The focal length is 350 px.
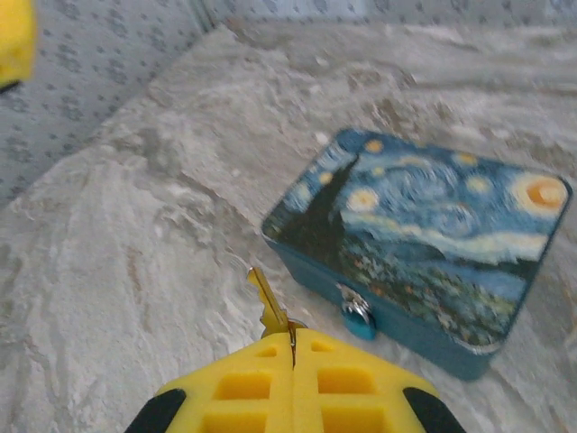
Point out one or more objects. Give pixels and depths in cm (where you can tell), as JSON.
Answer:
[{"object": "box", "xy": [424, 226], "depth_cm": 22.7}, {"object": "key", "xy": [268, 302]}]

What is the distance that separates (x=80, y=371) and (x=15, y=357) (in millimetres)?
95

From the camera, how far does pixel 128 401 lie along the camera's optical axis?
0.979ft

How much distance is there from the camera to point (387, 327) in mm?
244

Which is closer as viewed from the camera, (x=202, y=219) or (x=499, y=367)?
(x=499, y=367)

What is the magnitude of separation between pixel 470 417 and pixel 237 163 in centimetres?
34.9

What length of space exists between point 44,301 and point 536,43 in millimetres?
651

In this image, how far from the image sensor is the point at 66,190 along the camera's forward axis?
0.538m

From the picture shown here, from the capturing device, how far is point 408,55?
0.476m

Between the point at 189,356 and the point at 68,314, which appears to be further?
the point at 68,314

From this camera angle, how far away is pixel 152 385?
0.301 m

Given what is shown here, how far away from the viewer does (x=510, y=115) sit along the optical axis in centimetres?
35.9

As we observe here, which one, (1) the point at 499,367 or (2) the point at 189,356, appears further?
(2) the point at 189,356

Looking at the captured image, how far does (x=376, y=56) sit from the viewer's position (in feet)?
1.635

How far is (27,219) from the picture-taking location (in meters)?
0.522

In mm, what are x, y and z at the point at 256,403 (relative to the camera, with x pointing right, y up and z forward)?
(-6, -32, 60)

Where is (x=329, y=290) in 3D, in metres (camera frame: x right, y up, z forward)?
(0.030, -0.055, 0.263)

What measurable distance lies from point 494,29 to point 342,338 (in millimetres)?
444
